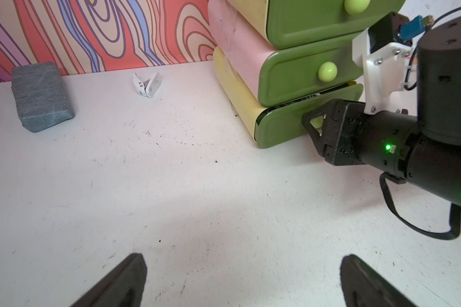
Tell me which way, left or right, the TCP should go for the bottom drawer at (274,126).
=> right
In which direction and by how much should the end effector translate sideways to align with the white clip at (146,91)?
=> left by 7.7 in
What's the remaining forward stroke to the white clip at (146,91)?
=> ~13.0 in
